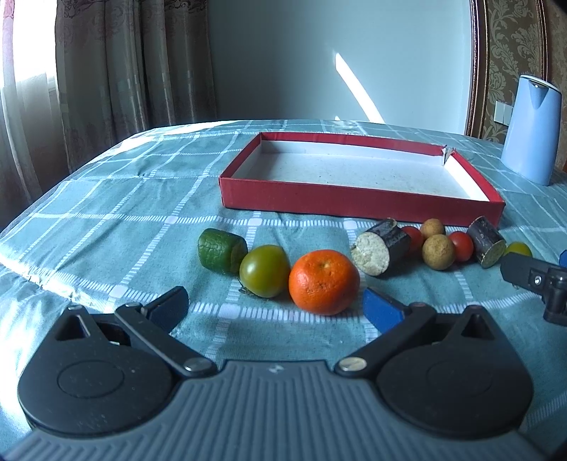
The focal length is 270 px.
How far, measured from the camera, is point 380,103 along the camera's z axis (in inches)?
39.65

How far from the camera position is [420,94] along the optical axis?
90.8 cm

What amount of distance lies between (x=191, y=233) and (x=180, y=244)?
1.8 cm

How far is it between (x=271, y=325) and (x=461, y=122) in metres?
1.171

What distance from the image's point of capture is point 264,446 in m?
0.036

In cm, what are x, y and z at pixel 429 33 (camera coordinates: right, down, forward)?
(64.0, -79.5, 74.0)

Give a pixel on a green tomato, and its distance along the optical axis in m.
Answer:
[264,271], 0.162 m

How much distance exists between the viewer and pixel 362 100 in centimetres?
103.3

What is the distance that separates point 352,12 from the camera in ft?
2.698

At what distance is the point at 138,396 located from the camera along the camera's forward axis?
46mm

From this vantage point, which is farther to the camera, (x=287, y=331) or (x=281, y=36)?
(x=281, y=36)

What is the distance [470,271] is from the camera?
0.591 ft

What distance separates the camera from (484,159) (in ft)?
1.411

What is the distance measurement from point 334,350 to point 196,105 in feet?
4.238

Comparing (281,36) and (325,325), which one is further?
(281,36)

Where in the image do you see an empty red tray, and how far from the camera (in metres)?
[354, 204], 0.240 metres

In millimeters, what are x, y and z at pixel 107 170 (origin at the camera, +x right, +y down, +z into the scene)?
(-304, -99, 404)

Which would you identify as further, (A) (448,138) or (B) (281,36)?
(B) (281,36)
